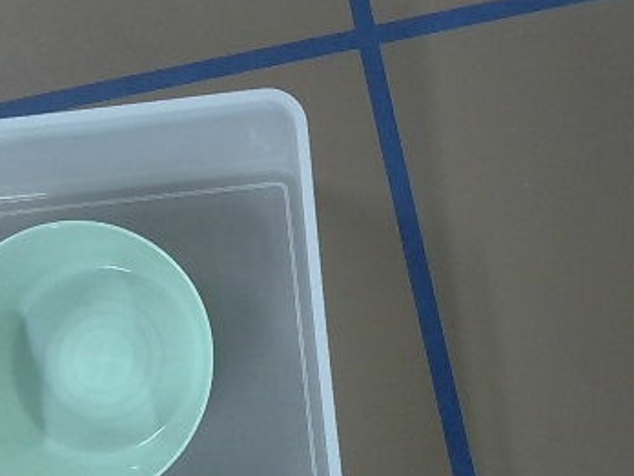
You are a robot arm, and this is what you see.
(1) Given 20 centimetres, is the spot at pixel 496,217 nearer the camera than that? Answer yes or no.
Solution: no
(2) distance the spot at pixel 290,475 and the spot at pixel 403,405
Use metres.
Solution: 0.061
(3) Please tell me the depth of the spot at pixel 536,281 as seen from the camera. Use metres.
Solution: 0.395
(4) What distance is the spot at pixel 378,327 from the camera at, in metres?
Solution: 0.396
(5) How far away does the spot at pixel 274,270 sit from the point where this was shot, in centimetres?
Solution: 40.1
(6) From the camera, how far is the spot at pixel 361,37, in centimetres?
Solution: 41.3
